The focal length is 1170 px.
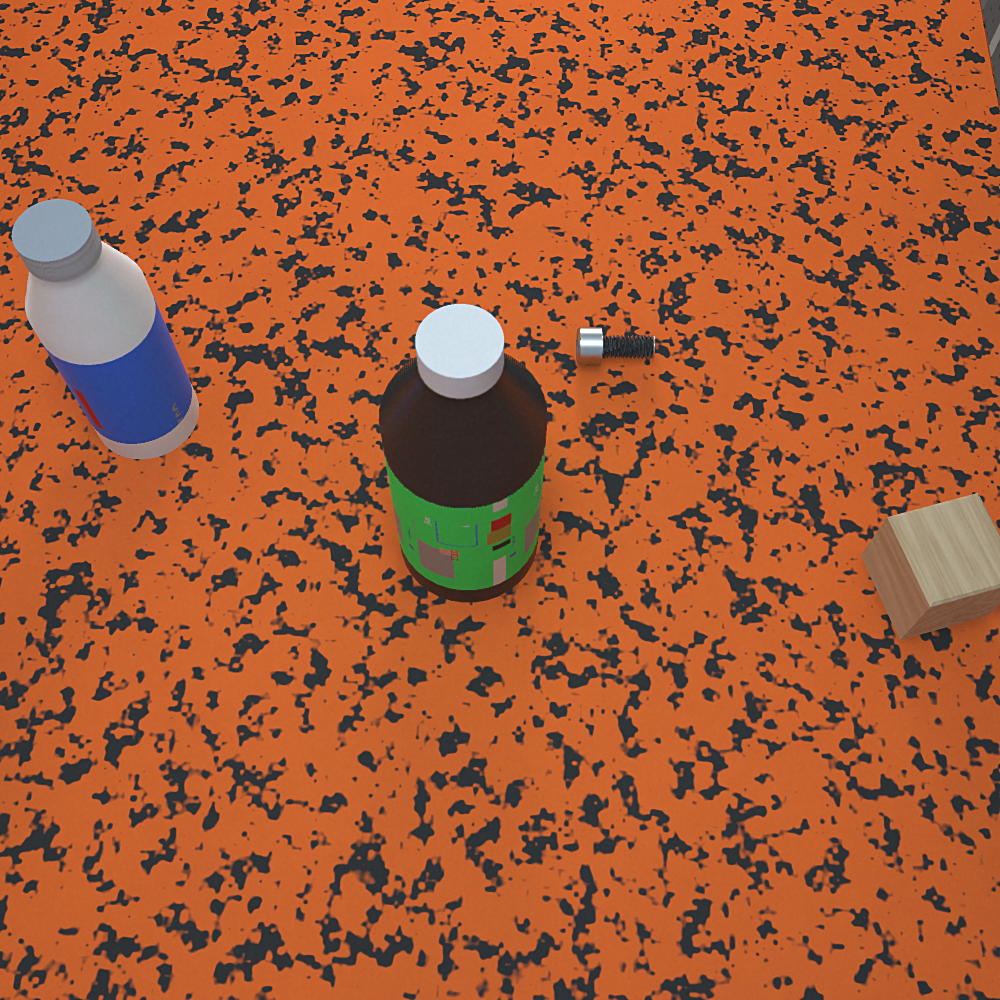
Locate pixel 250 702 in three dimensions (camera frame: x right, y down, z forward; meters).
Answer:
(-0.107, 0.087, 0.502)

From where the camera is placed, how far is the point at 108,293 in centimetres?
46.3

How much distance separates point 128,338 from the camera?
47.9 centimetres

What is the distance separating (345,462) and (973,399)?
30.7 cm

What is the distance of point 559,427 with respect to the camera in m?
0.564

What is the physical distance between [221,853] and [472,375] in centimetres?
22.9

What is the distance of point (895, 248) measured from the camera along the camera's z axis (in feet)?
2.011

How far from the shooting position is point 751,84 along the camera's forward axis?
665 mm

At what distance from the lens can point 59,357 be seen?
0.482 m

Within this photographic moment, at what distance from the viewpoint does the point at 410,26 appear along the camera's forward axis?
0.685m

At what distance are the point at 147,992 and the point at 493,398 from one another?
266 mm

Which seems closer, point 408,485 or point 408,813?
point 408,485

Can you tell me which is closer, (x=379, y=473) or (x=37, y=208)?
(x=37, y=208)

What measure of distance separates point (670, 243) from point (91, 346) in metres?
0.301

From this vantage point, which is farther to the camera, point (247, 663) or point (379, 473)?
point (379, 473)

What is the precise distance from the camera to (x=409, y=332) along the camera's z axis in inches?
23.16

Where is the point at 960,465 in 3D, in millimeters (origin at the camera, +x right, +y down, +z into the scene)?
(219, -16, 555)
